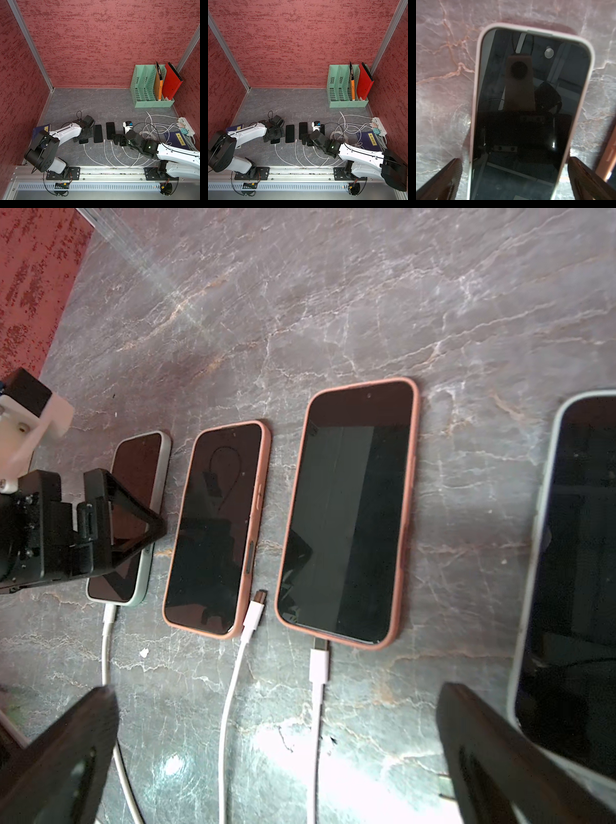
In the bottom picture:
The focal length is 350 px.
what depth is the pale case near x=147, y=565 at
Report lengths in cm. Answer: Close to 30.1 cm.
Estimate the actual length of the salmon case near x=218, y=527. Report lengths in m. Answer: 0.154 m or so.
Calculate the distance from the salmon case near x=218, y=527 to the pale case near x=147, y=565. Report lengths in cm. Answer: I'd say 8.3 cm.
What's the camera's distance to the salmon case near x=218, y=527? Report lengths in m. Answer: The salmon case near x=218, y=527 sits about 0.265 m away.
